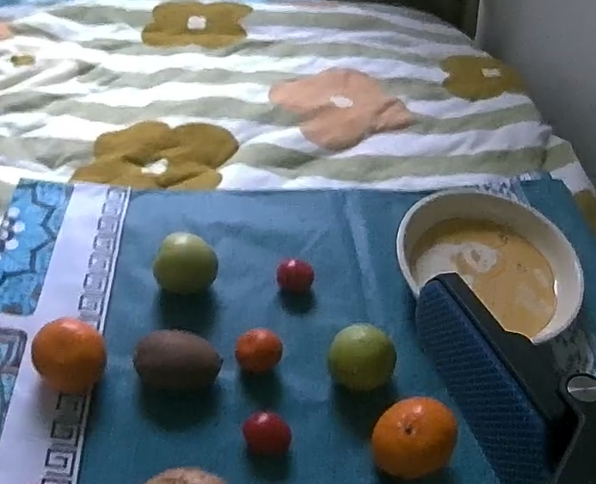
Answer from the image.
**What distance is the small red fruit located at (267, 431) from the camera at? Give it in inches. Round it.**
14 in.

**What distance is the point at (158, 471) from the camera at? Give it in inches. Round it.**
14 in.

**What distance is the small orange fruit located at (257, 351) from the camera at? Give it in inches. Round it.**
16 in.

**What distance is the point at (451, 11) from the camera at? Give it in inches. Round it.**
62 in.

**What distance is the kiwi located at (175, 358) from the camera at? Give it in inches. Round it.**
15 in.

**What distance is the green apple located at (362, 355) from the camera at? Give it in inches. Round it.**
15 in.

